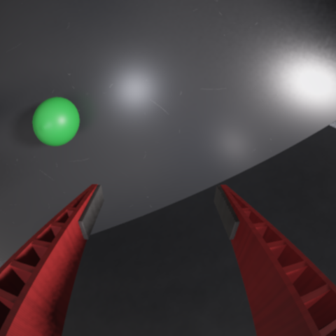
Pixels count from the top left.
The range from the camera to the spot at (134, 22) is 7 inches.
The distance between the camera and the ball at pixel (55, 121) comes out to 7 inches.
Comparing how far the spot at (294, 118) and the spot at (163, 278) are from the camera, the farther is the spot at (163, 278).
